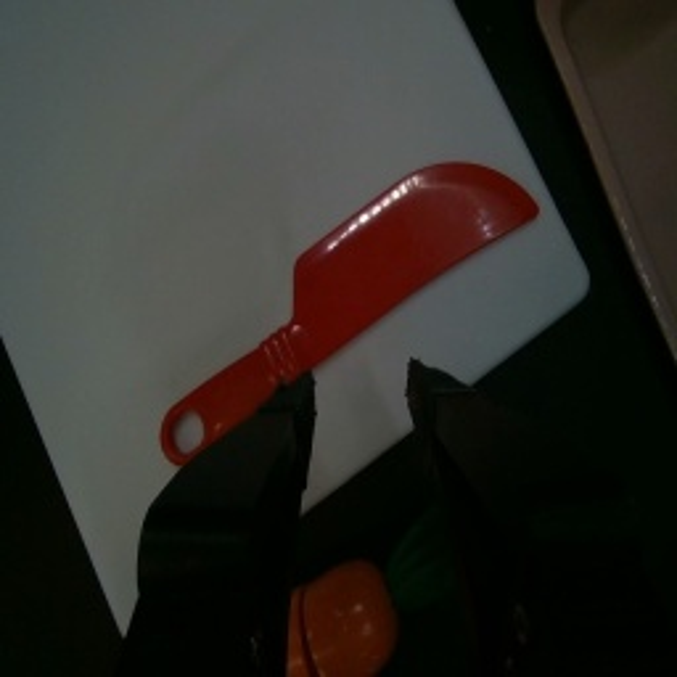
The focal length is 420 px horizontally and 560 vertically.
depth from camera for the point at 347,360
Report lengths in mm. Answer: Maybe 192 millimeters.
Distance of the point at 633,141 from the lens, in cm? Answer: Somewhere near 17.7 centimeters.
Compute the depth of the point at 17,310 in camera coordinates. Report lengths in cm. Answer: I'd say 22.1 centimeters.
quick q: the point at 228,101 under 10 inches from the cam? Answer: Yep
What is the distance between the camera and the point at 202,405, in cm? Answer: I'd estimate 20.1 centimeters.
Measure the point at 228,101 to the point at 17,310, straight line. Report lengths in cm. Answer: It's about 14.2 centimeters.
